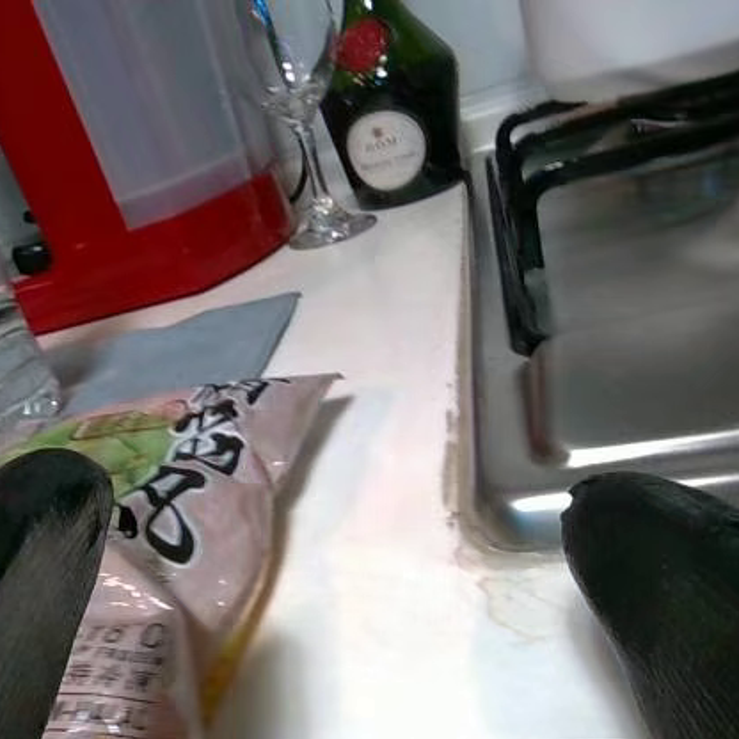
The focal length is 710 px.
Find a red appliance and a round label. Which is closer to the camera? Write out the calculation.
Red appliance: at (121, 107), depth: about 42.4 cm
Round label: at (386, 141), depth: about 47.5 cm
Compare the depths: 42.4 < 47.5
Answer: red appliance
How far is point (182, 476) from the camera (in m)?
0.172
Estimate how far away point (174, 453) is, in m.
0.183
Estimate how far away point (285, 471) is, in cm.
19.0
